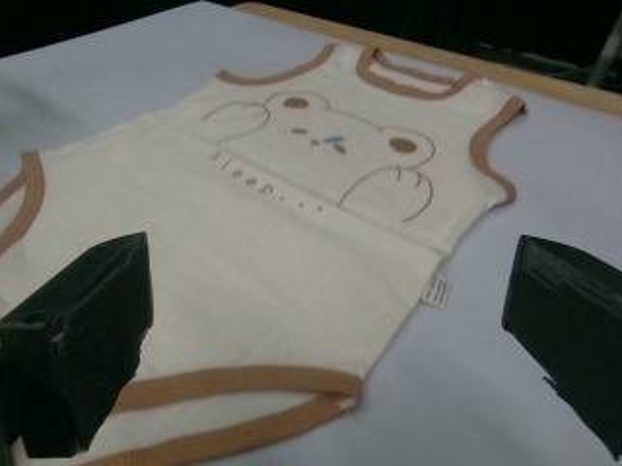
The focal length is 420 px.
the small side label at (436,290) depth from viewpoint (centimetres): 22
the bodysuit at (282,224) observed depth (centimetres): 26
point (39,247) depth (centimetres): 24
viewer distance to point (216,299) (centimetres): 22
